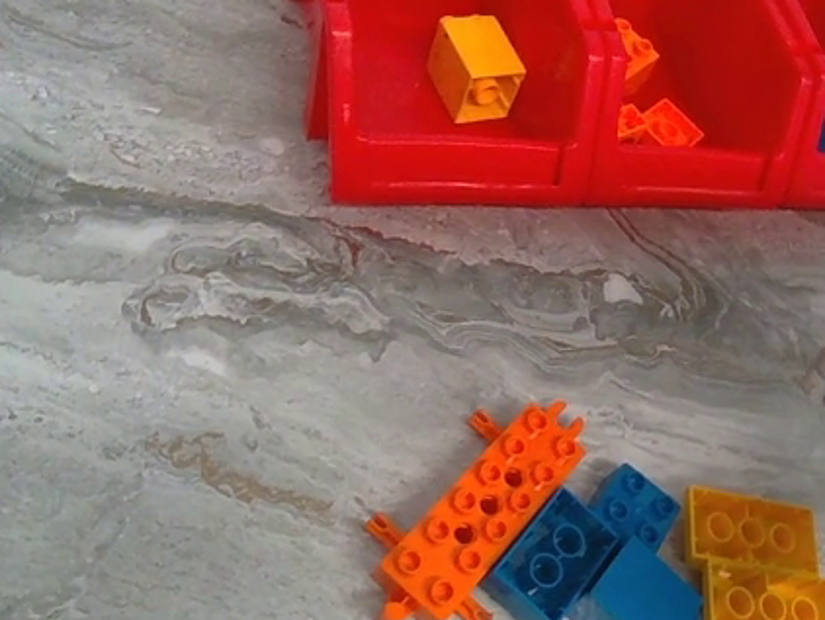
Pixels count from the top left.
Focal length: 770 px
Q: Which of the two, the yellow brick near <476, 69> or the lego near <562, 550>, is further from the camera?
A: yellow brick
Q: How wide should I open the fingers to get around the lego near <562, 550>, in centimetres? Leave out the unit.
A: 3.2
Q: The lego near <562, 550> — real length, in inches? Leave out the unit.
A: 2.0
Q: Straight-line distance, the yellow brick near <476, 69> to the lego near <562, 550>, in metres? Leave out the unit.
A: 0.233
